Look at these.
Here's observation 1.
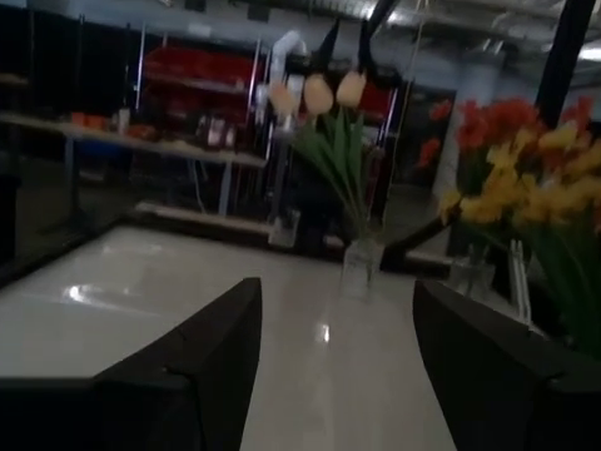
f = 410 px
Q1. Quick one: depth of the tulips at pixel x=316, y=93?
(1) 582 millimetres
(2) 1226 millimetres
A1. (1)

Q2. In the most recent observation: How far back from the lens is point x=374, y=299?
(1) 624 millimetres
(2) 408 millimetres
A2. (1)

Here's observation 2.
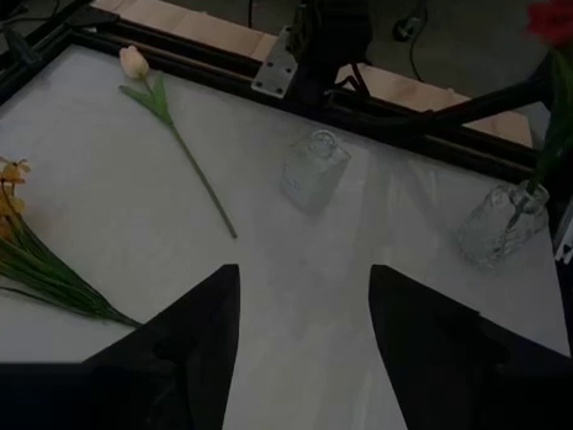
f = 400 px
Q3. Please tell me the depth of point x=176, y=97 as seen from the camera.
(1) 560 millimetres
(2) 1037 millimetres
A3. (1)

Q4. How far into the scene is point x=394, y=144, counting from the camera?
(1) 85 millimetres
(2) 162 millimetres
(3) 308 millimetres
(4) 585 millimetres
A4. (4)

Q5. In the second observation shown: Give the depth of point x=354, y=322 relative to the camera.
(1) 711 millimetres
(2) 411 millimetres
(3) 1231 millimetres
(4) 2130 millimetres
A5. (2)

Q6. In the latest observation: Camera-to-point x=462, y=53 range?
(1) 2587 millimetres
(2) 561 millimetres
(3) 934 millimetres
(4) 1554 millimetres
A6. (1)

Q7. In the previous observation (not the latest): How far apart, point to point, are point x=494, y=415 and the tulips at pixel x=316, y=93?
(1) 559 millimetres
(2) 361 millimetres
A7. (1)

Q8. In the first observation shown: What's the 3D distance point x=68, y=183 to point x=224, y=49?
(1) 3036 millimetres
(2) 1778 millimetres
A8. (2)

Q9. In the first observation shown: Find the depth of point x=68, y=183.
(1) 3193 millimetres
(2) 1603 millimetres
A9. (1)

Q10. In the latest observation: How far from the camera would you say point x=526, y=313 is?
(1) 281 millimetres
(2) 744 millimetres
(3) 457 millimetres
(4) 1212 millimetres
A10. (3)

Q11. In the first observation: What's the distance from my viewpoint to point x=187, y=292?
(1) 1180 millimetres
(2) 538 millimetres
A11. (2)

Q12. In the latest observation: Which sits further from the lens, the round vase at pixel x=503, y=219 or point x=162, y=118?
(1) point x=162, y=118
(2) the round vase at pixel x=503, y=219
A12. (1)

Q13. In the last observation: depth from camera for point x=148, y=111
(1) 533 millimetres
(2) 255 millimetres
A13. (1)

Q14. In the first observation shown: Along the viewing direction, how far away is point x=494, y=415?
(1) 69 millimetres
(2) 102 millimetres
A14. (1)

